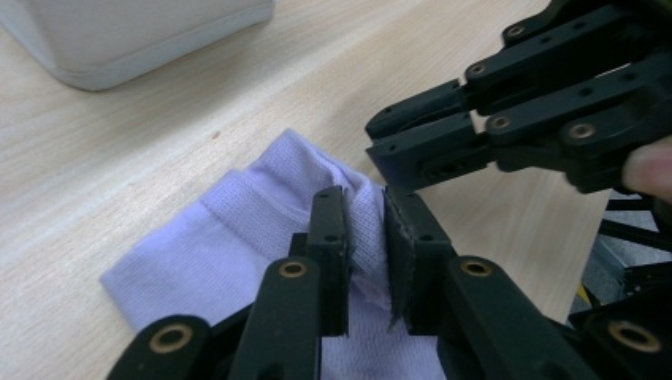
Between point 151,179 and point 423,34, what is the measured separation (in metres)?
0.190

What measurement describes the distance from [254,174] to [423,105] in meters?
0.071

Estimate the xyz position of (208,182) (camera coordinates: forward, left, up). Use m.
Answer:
(0.138, 0.051, 0.003)

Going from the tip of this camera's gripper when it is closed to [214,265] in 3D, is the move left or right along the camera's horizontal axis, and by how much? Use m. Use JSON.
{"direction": "left", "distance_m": 0.049}

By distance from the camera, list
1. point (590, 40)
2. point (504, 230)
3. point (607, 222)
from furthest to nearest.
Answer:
point (607, 222)
point (504, 230)
point (590, 40)

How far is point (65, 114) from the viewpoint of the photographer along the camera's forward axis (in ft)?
0.418

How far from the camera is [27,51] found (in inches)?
5.12

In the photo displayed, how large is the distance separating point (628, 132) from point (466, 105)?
54 millimetres

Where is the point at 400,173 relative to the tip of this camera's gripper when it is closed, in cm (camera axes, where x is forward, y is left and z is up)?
(1.4, -1.4, 1.4)

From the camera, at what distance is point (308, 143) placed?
14.6cm

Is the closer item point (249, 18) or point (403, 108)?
point (403, 108)

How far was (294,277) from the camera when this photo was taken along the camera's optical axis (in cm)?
6.4

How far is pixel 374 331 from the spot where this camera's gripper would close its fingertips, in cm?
4.0

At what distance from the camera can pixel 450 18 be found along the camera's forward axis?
0.247 meters

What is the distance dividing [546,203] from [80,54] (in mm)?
244

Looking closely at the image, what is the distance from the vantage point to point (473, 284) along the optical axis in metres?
0.061

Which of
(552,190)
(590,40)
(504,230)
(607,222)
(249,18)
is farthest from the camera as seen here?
(607,222)

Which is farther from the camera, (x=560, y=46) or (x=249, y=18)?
(x=249, y=18)

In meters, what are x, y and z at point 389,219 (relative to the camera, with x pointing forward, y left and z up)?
(0.093, -0.014, -0.008)

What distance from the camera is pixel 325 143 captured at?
167 millimetres

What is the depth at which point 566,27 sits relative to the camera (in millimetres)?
120

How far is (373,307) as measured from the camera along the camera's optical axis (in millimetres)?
117

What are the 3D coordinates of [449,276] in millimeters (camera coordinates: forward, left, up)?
(65, -22, -16)

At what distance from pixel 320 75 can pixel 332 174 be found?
0.073 meters

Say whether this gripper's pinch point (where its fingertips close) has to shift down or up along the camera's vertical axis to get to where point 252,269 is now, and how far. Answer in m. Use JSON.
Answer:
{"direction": "down", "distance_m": 0.020}

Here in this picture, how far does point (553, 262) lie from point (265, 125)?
0.176 metres

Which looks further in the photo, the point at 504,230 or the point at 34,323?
the point at 504,230
